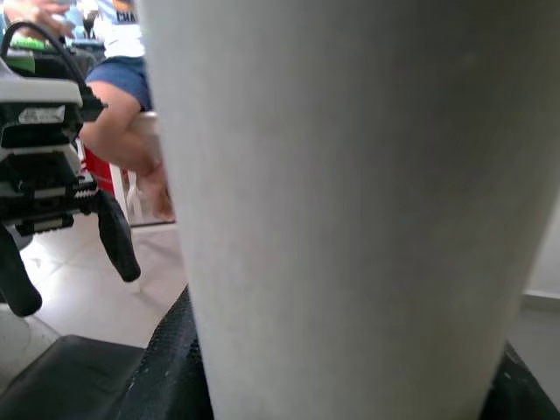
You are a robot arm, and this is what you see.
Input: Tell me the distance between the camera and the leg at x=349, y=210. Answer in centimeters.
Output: 4.4
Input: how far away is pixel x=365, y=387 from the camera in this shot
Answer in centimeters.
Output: 5.6
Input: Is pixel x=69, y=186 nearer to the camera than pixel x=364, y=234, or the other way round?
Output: pixel x=364, y=234
